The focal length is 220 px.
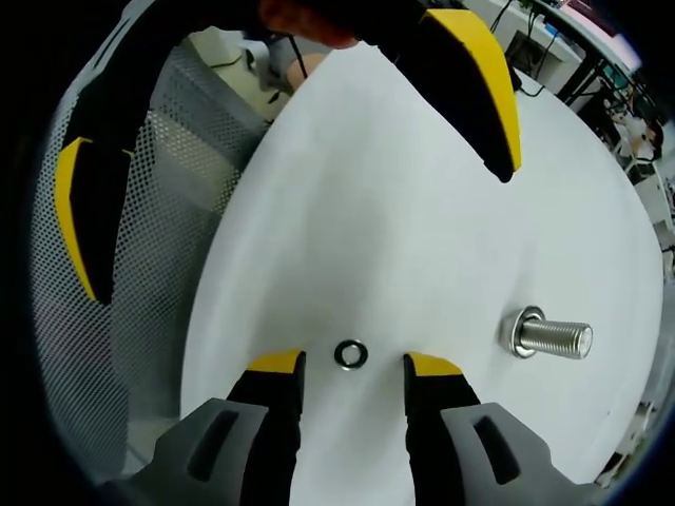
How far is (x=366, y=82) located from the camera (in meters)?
0.16

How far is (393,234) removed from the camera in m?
0.14

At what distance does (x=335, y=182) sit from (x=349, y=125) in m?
0.05

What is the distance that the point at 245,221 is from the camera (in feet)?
0.46

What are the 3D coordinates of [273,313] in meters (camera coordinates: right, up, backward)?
(-0.044, -0.034, -0.131)

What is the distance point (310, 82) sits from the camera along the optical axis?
163 millimetres

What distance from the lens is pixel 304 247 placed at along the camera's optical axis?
13.6cm

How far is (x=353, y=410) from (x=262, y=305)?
8.9 cm

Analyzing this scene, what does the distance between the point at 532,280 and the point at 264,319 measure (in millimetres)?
193

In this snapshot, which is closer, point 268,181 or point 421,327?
point 421,327

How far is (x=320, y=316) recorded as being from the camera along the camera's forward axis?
0.13 metres

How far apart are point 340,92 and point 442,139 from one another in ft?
0.32

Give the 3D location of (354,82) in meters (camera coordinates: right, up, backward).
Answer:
(0.010, 0.162, -0.160)

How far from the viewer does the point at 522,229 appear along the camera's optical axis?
13.2 cm

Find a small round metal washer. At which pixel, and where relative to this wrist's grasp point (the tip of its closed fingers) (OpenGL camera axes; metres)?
(350, 353), offset (0.000, 0.005, 0.001)

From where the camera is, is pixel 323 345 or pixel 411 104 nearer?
pixel 323 345

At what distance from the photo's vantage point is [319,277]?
0.13m
